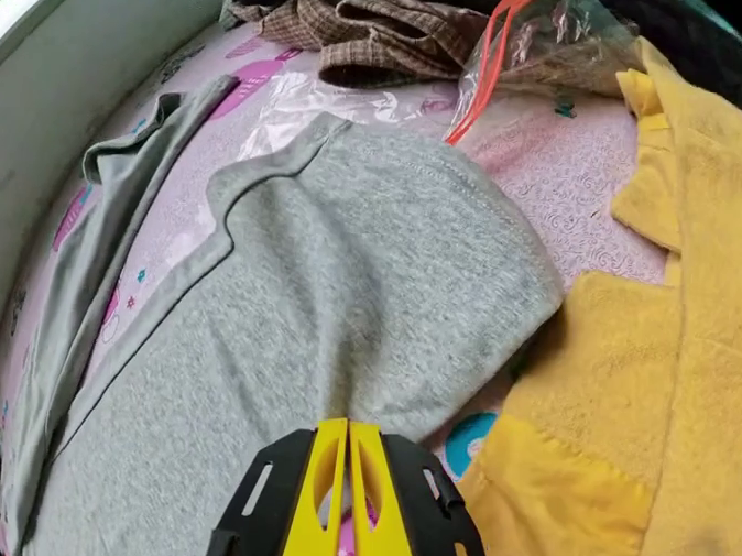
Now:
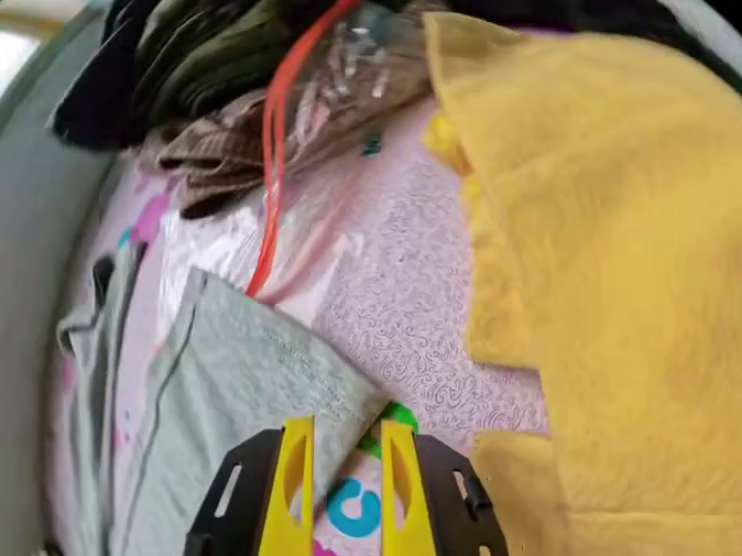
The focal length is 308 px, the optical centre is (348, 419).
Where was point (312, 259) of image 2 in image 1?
[492, 167]
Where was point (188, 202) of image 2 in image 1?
[358, 57]
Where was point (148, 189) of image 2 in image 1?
[249, 55]
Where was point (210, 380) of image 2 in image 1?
[326, 236]
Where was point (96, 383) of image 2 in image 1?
[106, 235]
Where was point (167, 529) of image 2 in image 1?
[164, 423]
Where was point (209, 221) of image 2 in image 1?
[348, 92]
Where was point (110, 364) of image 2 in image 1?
[137, 213]
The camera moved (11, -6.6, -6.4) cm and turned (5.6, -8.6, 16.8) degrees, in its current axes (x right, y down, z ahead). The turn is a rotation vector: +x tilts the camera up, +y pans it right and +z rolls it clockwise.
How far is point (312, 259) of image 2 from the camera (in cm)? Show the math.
In image 1: (492, 167)
Lens distortion: too large to triangulate
Depth by eye ≈ 24.4 cm
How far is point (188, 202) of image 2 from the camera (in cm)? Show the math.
In image 1: (358, 57)
Lens distortion: too large to triangulate
Depth by eye ≈ 25.9 cm
